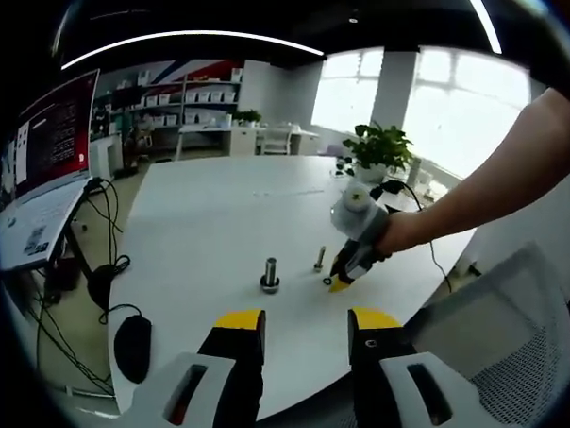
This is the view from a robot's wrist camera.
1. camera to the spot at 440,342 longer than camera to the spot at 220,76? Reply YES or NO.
NO
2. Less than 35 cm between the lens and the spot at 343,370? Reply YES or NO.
YES
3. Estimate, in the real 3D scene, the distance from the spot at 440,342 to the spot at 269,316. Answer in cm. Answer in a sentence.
Measured point to point, the spot at 440,342 and the spot at 269,316 are 32 cm apart.
